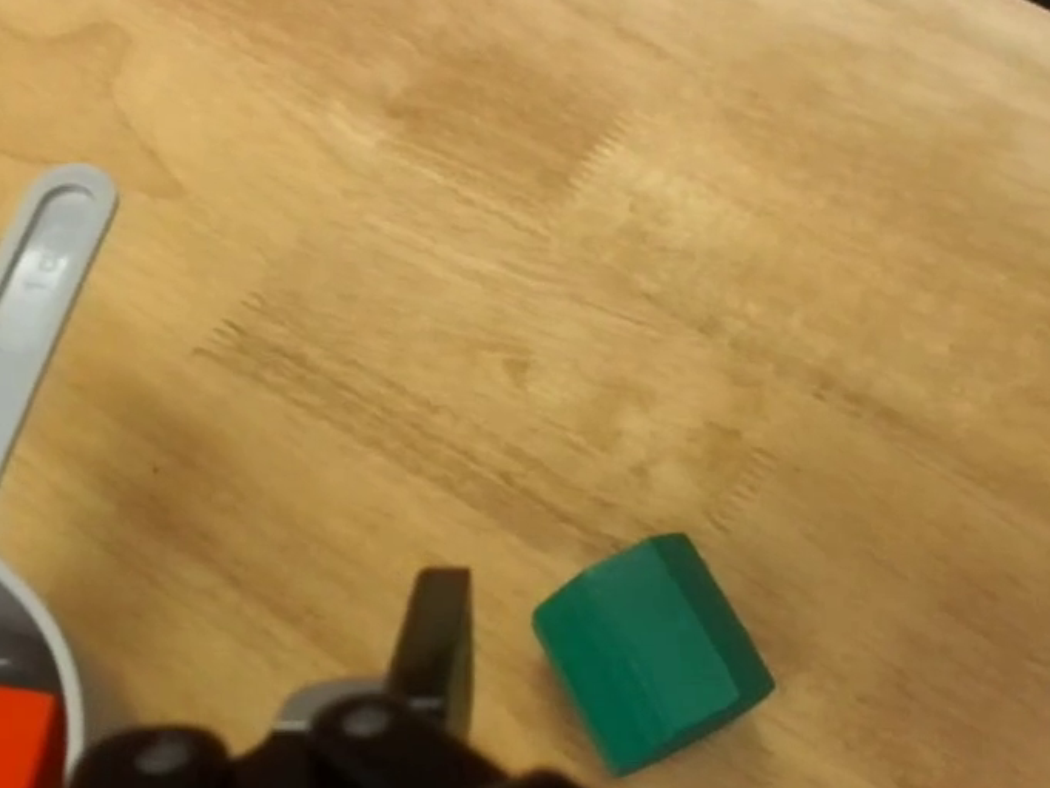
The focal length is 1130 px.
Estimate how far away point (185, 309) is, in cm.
28.8
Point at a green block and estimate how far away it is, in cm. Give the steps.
Position in the image: (640, 631)
Edges: (603, 562), (697, 737)
Size in pixels = √((697 - 603)² + (737 - 562)²) = 199 px
Actual size ≈ 3.8 cm
Distance from the camera = focal length × actual size / size in pixels = 1130 × 3.8 / 199 = 21.6 cm
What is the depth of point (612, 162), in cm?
30.6
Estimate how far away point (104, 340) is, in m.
0.284
